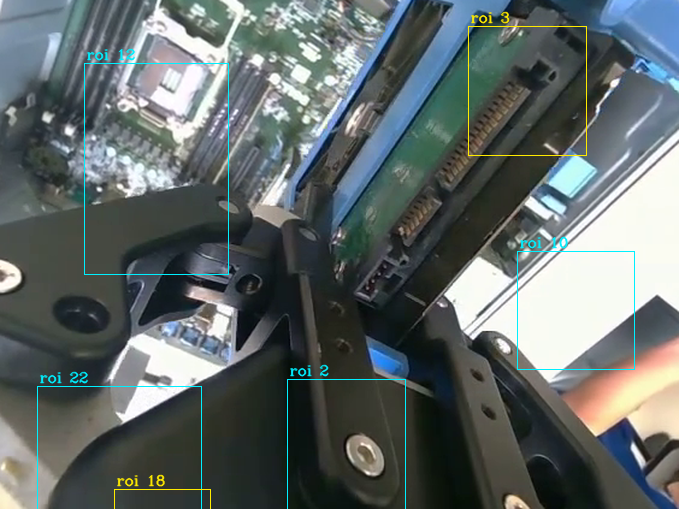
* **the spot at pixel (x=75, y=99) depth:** 43.1cm.
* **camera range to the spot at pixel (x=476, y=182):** 9.8cm.
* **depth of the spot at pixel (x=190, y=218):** 9.2cm.
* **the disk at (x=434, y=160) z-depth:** 10.2cm.
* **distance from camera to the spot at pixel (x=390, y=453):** 6.6cm.
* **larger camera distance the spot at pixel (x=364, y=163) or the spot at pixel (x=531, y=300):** The spot at pixel (x=531, y=300).
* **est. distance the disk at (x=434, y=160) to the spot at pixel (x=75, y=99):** 43.9cm.
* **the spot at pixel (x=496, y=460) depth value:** 7.4cm.
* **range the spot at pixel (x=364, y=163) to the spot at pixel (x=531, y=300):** 52.7cm.
